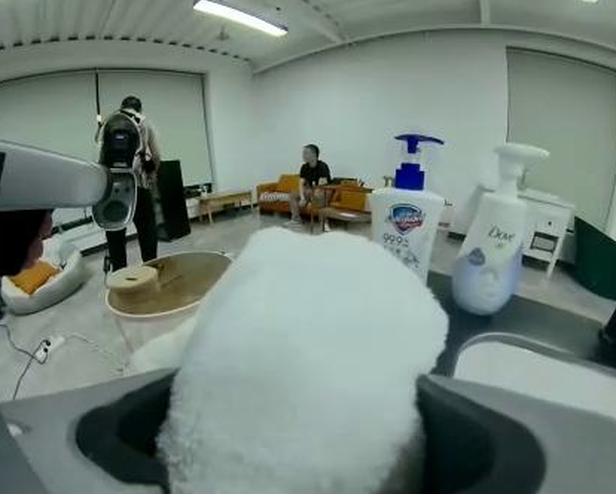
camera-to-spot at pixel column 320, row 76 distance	328 cm
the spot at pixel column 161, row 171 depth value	251 cm
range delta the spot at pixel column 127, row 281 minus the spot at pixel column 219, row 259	-46 cm
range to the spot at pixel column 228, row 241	279 cm
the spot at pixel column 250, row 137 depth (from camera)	434 cm
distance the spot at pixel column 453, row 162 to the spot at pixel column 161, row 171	371 cm
